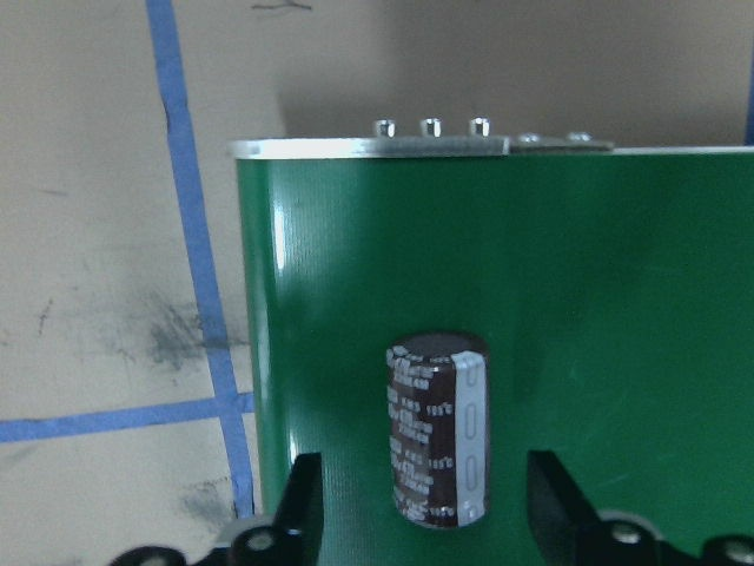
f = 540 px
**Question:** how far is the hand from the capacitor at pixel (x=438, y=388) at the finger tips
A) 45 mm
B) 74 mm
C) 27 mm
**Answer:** C

